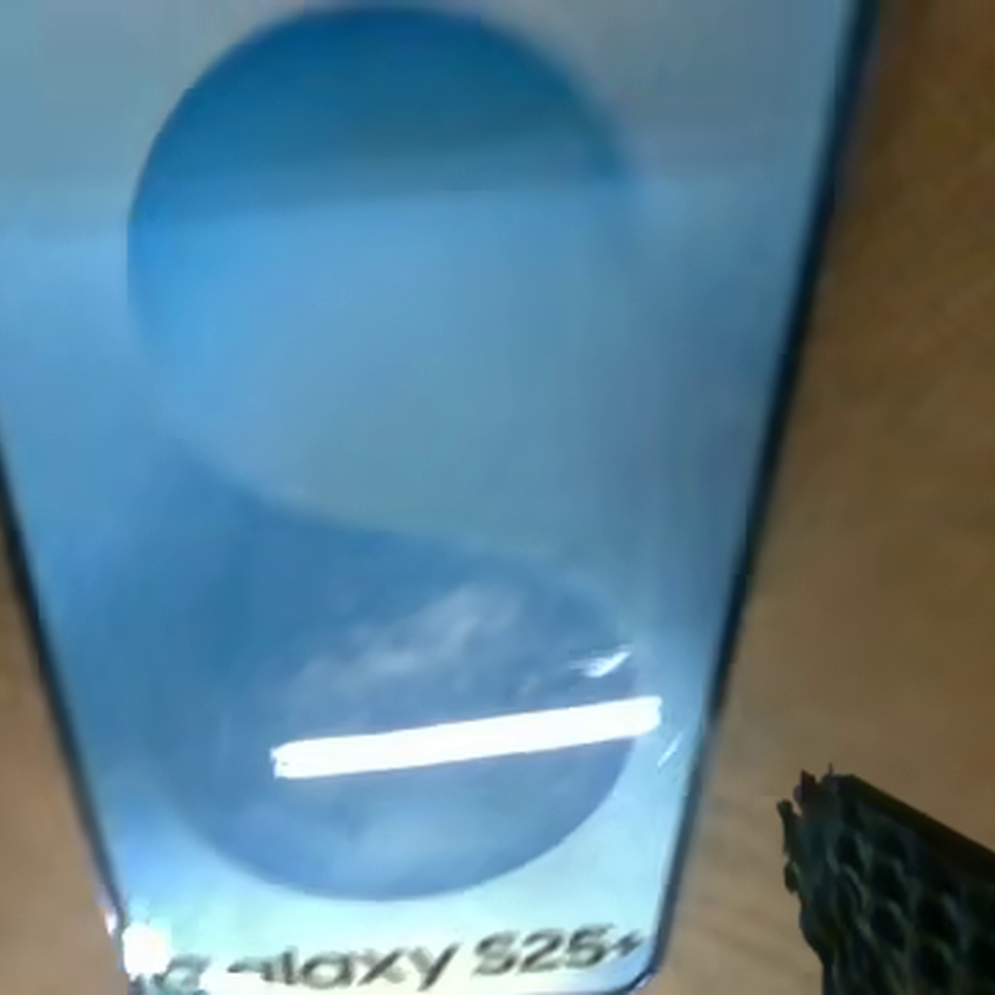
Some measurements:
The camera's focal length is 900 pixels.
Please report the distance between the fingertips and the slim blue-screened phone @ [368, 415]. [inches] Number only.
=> 1.7
